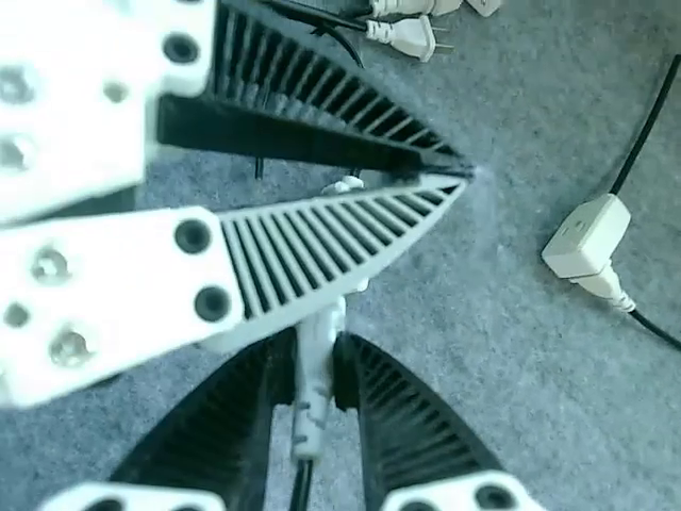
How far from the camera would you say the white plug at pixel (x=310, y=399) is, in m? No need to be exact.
0.11 metres.
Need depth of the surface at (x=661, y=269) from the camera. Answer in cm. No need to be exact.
30 centimetres.
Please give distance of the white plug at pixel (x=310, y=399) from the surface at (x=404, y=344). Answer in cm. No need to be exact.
13 centimetres.
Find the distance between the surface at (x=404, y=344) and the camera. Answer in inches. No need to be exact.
10 inches.
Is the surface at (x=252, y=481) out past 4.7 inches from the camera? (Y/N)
N.
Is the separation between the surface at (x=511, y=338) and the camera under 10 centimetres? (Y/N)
N.
